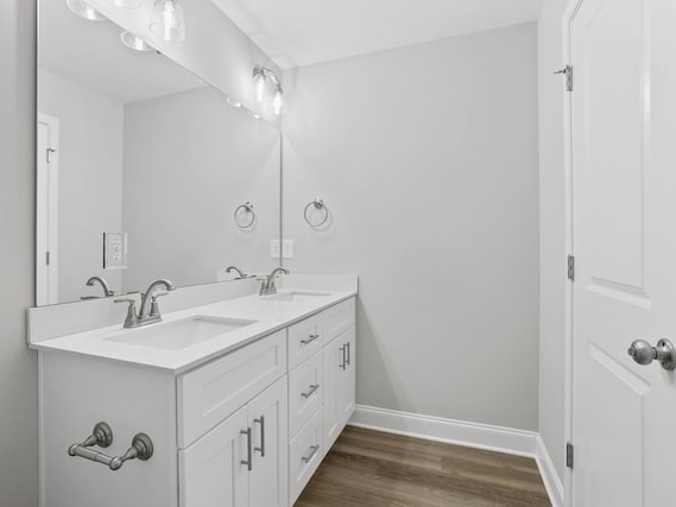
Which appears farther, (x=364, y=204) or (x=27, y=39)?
(x=364, y=204)

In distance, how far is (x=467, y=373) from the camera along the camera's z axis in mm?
2105

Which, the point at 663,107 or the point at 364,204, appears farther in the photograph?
the point at 364,204

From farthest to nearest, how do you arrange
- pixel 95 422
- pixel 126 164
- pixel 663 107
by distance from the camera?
1. pixel 126 164
2. pixel 95 422
3. pixel 663 107

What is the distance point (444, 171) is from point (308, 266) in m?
1.06

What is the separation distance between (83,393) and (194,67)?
60.8 inches

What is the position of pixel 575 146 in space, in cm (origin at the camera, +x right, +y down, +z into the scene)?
(90, -41, 137)

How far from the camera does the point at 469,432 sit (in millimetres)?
2085

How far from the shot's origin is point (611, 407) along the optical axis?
3.56 feet

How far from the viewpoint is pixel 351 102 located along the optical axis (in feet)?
7.56

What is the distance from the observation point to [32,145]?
41.9 inches

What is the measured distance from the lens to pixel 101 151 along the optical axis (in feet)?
4.28

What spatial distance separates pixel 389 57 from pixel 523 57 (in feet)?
2.51

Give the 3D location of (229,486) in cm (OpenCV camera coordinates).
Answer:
(-32, 70, 104)

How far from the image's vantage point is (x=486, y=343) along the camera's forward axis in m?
2.07

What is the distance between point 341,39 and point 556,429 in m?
2.37

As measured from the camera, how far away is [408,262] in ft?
7.20

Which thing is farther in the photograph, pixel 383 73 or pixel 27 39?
pixel 383 73

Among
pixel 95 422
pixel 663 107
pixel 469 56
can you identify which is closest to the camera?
pixel 663 107

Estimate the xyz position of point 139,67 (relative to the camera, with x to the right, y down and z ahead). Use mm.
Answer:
(-834, -782, 1449)

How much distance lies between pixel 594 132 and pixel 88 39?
5.84 feet

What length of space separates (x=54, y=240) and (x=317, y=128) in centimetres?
168

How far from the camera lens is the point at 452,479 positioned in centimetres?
177
